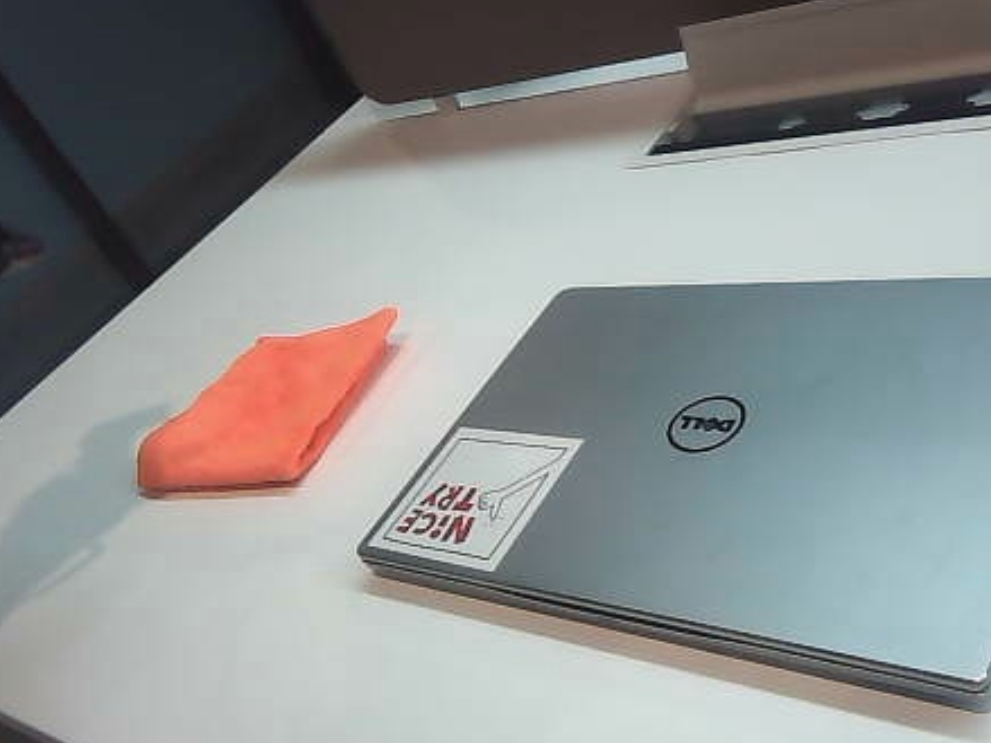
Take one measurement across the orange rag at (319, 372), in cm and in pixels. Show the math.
True size ≈ 18.7 cm
Edge pixels: (187, 488), (394, 307)
Size in the image = √((394 - 187)² + (488 - 307)²) = 275 px
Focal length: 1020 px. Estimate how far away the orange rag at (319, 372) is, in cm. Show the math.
Depth = focal length × true size / size in the image = 1020 × 18.7 / 275 = 69.4 cm
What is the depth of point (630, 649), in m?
0.444
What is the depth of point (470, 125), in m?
1.021
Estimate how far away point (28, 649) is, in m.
0.639
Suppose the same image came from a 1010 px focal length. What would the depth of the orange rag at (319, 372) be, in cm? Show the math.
Depth = focal length × true size / size in the image = 1010 × 18.7 / 275 = 68.7 cm
